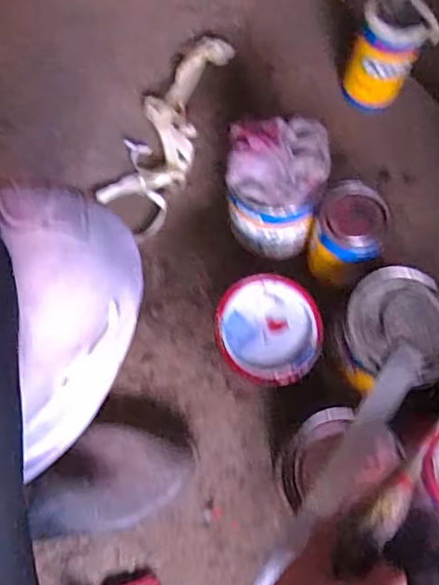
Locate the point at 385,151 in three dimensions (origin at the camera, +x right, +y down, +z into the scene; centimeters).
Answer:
(21.6, -18.3, 72.4)

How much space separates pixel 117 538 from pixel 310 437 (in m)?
0.25

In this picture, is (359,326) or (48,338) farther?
(359,326)

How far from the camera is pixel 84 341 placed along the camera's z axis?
280mm

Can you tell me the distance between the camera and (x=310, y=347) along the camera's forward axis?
1.771 ft

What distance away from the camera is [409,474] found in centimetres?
45.6

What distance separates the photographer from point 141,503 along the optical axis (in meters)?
0.58

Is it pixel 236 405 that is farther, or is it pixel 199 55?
pixel 199 55

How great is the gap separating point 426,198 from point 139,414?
42.2 cm

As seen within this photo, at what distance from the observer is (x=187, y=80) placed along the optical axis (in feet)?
2.46

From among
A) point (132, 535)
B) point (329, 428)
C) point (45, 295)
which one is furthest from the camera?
point (132, 535)

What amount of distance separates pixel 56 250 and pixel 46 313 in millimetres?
29

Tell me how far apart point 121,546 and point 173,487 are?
0.09 metres

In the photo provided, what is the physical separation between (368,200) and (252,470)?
1.001 feet

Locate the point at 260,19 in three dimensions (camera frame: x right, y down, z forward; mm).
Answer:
(60, -399, 801)

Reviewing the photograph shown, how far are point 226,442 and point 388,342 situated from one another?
0.707 ft

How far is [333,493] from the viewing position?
488 millimetres

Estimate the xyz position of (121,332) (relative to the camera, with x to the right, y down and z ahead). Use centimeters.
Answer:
(-5.3, 2.1, 31.3)

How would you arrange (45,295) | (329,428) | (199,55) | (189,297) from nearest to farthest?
(45,295) → (329,428) → (189,297) → (199,55)

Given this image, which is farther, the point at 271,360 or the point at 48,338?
the point at 271,360

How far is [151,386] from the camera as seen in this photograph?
0.64 metres

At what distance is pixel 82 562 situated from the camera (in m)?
0.60

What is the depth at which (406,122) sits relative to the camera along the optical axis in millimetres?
717
